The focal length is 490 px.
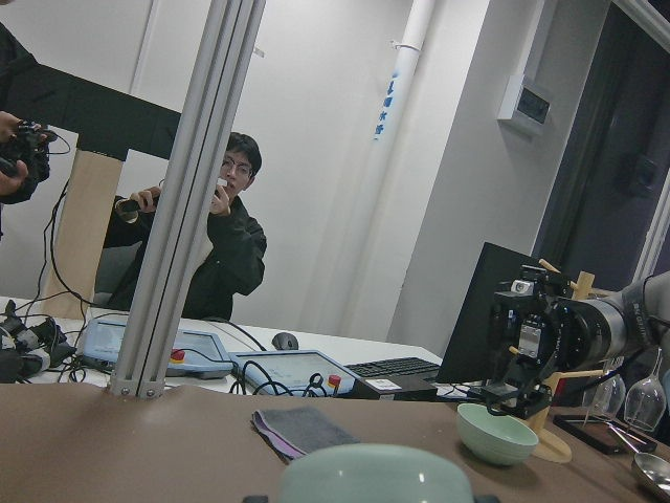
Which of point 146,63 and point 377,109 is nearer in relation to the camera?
point 146,63

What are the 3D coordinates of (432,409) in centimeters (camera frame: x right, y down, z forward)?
(19.2, 30.5, 95.8)

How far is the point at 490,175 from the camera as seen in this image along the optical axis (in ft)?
9.058

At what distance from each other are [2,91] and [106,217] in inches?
12.99

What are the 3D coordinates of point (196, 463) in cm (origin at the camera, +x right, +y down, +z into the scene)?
(-15.8, 23.7, 55.1)

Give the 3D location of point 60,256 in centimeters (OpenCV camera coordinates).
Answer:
(-64.1, 0.4, 113.3)

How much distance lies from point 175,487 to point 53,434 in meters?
0.151

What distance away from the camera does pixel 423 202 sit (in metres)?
2.576

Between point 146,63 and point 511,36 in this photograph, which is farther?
point 511,36

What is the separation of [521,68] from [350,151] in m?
1.080

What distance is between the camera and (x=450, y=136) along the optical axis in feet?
8.314

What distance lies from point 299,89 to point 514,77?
1.191m

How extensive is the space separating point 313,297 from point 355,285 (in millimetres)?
366

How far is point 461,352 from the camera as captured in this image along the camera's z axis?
1.068m

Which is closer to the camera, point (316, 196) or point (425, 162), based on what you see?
point (425, 162)

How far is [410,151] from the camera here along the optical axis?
2721 millimetres

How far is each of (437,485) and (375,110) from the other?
123.46 inches

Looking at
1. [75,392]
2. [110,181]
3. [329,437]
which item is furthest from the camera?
[110,181]

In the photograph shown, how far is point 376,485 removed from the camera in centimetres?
13.1

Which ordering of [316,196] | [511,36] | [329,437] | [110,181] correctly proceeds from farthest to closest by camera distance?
1. [316,196]
2. [511,36]
3. [110,181]
4. [329,437]

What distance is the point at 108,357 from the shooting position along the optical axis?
94.8 cm

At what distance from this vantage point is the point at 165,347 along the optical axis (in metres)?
0.672

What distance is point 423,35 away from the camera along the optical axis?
270.9cm
